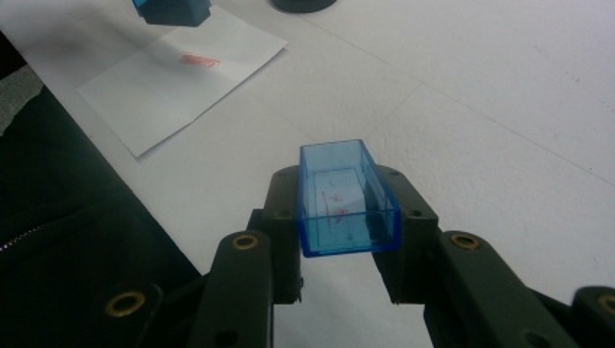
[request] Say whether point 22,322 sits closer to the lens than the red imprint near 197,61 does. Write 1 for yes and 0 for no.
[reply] 1
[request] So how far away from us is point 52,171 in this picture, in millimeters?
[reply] 247 millimeters
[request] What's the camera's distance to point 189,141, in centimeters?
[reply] 22.4 centimeters
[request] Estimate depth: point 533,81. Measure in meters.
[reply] 0.226 meters
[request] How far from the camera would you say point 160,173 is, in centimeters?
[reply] 21.3 centimeters
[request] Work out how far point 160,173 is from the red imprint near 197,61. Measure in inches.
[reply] 4.2 inches
